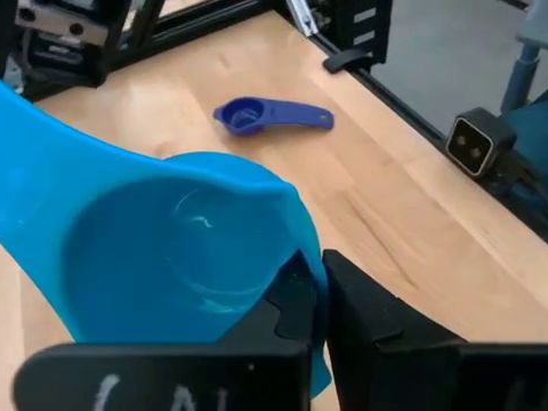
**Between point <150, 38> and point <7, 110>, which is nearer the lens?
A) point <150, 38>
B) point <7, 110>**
B

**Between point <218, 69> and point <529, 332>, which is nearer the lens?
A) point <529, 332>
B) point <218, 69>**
A

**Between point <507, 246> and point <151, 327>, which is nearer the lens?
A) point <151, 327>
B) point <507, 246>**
A

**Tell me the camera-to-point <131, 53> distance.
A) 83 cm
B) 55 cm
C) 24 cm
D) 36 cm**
B

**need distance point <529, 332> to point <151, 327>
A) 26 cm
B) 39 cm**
A

